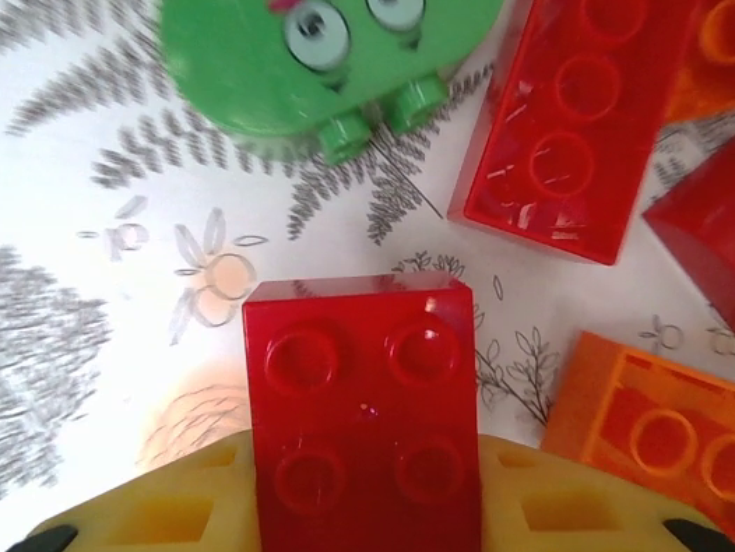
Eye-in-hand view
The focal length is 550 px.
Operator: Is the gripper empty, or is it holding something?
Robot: The gripper is closed around a brick and holding it.
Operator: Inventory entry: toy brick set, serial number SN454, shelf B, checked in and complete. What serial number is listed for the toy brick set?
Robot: SN454
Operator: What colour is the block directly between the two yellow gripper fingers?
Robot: Red
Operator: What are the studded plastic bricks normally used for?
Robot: They are toy building blocks that are joined together to make things.
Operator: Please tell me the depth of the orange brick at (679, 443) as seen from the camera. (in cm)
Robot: 11.1
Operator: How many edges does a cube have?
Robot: Twelve edges
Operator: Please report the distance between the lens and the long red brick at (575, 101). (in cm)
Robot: 10.6
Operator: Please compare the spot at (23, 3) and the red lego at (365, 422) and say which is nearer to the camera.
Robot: red lego at (365, 422)
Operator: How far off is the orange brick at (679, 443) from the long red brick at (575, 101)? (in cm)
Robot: 7.2
